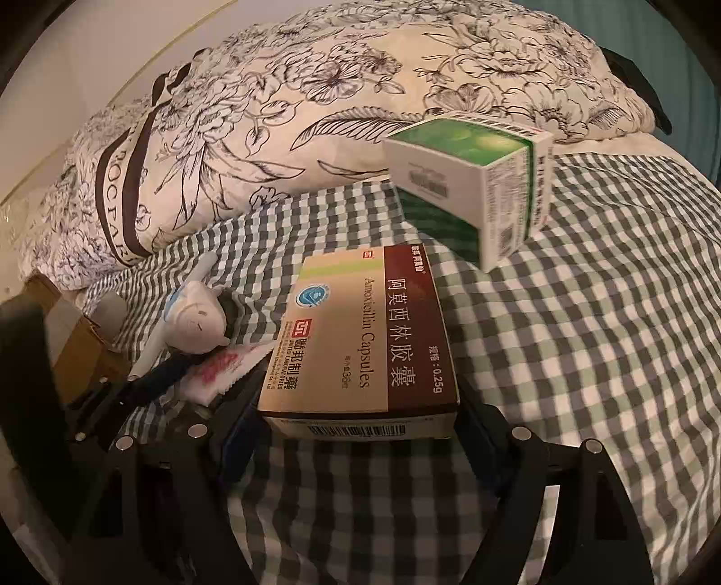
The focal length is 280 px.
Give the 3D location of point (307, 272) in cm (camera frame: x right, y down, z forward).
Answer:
(-2.8, -1.6, 14.8)

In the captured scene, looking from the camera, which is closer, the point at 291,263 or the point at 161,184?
the point at 291,263

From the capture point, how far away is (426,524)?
0.285 ft

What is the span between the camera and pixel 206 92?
0.27 meters

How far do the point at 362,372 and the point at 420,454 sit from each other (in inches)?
2.06

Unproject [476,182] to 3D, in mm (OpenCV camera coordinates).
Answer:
(56, -58, 117)

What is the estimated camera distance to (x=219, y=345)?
7.17 inches

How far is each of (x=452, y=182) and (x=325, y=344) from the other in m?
0.10

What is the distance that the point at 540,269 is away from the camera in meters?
0.15

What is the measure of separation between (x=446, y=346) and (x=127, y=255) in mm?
464

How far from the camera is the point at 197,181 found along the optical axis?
0.842 ft

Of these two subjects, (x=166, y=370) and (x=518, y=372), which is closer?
(x=518, y=372)

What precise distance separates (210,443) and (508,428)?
0.09m

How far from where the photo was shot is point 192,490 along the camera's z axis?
0.05m

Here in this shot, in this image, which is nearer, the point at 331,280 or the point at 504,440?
the point at 504,440

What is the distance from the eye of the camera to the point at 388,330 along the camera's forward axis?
0.11 metres

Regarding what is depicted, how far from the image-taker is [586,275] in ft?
0.44

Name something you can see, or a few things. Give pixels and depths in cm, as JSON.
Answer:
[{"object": "green box", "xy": [469, 180], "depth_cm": 12.1}]
